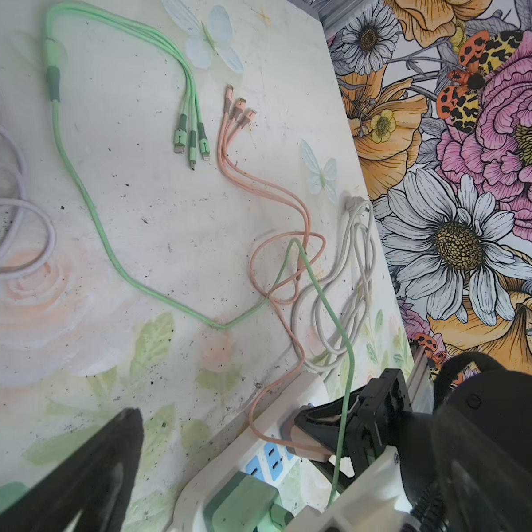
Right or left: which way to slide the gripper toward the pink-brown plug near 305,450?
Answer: Right.
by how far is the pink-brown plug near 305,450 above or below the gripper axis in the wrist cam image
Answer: Down 188 millimetres.
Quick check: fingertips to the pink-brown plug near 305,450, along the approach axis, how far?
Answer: 110 millimetres.
